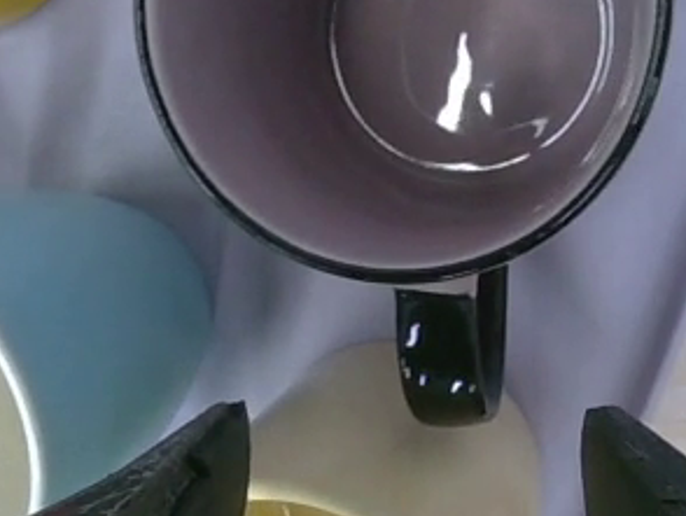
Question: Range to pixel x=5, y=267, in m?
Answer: approx. 0.172 metres

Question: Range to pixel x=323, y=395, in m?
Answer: approx. 0.202 metres

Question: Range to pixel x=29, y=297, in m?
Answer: approx. 0.171 metres

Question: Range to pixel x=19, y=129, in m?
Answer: approx. 0.269 metres

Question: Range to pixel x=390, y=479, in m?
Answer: approx. 0.166 metres

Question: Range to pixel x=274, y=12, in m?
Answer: approx. 0.192 metres

